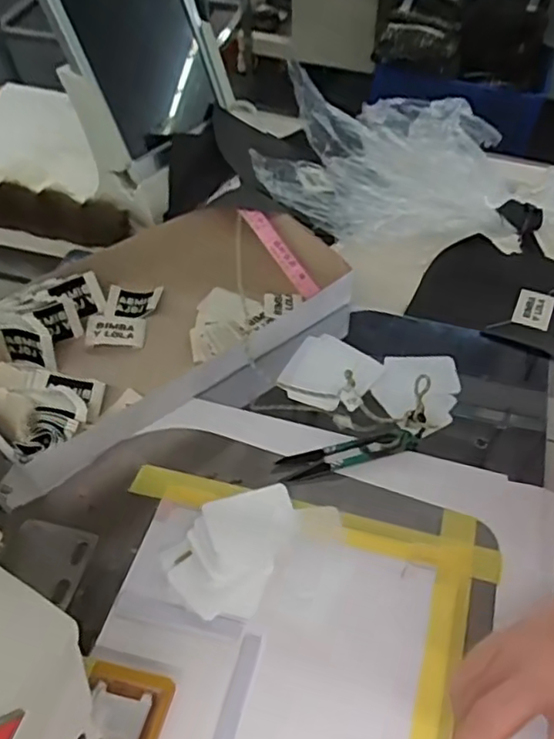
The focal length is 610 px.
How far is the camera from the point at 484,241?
609 mm

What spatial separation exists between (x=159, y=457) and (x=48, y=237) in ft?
0.976

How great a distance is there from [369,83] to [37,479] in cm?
247.0

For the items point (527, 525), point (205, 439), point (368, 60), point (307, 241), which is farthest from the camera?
point (368, 60)

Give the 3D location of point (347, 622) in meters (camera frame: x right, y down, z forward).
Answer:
(0.044, 0.162, 0.371)

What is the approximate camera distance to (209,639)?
36.5 centimetres

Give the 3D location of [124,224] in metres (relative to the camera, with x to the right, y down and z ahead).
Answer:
(-0.141, -0.133, 0.617)

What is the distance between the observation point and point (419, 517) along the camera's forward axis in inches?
16.49

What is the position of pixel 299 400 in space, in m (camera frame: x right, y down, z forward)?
(0.018, 0.026, 0.490)

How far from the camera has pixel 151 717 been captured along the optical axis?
320mm

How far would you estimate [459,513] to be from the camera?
42.1cm

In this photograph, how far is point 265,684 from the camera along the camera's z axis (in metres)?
0.351

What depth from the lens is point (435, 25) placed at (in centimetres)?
247.3

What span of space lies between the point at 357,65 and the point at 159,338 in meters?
2.218

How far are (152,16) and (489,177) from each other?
348mm

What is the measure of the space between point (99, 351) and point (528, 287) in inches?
16.23

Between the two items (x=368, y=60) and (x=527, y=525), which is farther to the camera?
(x=368, y=60)

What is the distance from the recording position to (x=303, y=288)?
0.570 meters

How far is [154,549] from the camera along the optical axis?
404mm

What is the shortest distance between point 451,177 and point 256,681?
0.495 metres

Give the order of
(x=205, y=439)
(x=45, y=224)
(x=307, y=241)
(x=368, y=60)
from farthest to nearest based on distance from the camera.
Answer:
(x=368, y=60) > (x=45, y=224) > (x=307, y=241) > (x=205, y=439)

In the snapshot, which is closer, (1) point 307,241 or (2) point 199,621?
(2) point 199,621

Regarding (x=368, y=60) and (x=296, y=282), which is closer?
(x=296, y=282)
